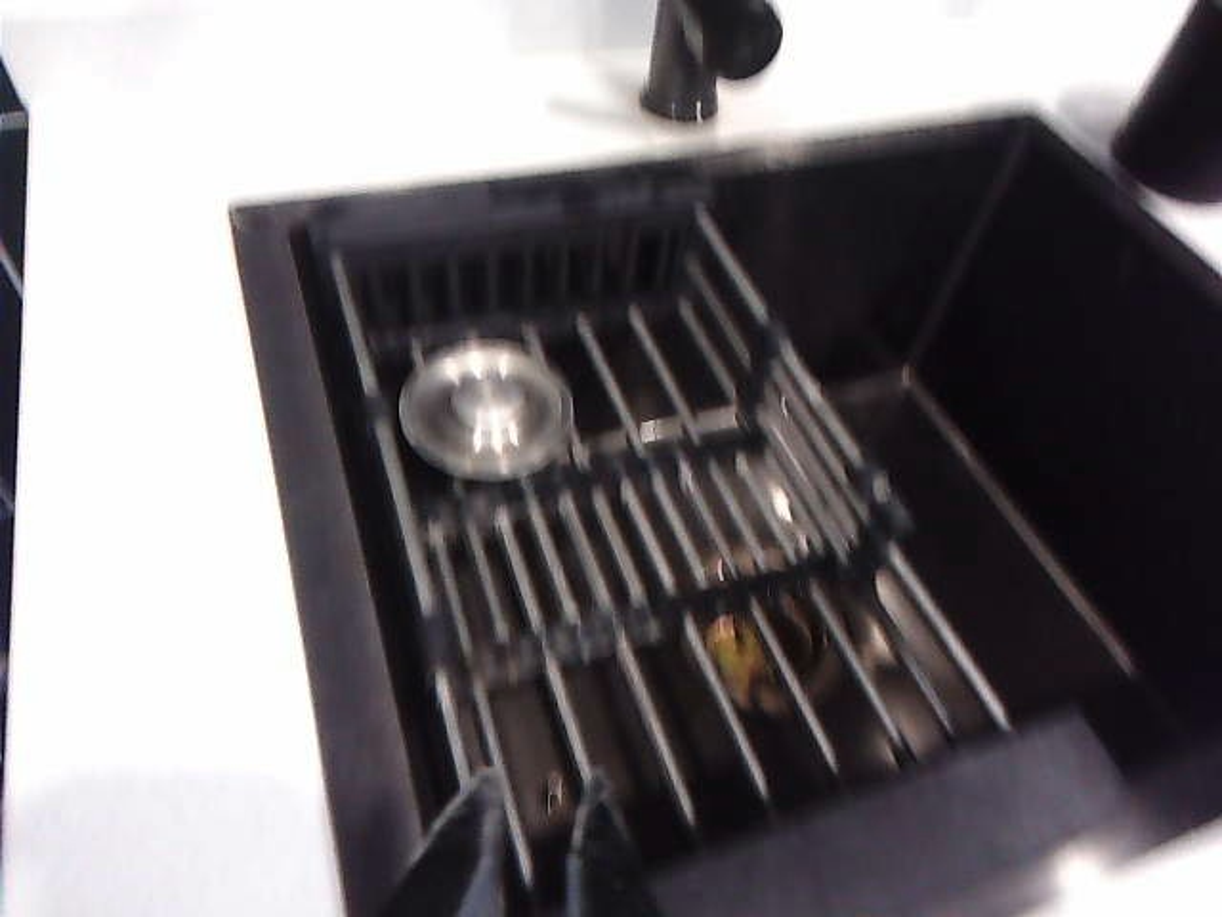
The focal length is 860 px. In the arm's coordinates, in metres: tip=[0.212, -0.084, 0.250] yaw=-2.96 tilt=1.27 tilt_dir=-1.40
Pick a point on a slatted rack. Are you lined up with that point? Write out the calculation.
Slatted rack: pixel (650, 518)
Where the gripper would land, going straight down: below the picture
Error right in the picture ≈ 0.031 m
Error up in the picture ≈ 0.236 m
Picture right, in the arm's axes = (cos(yaw), sin(yaw)) = (cos(-2.96), sin(-2.96)) = (-0.984, -0.181)
Picture up, in the arm's axes = (-sin(yaw), cos(yaw)) = (0.181, -0.984)
Move = error right · picture right + error up · picture up = 0.031 · (-0.984, -0.181) + 0.236 · (0.181, -0.984) = (0.012, -0.238) m
New position = tip + move = (0.212, -0.084) + (0.012, -0.238) = (0.224, -0.322) m
Length of the move = √(0.012² + (-0.238)²) = 0.238 m
Lined up (within 0.02 m)? 0.238 ≥ 0.02, so no
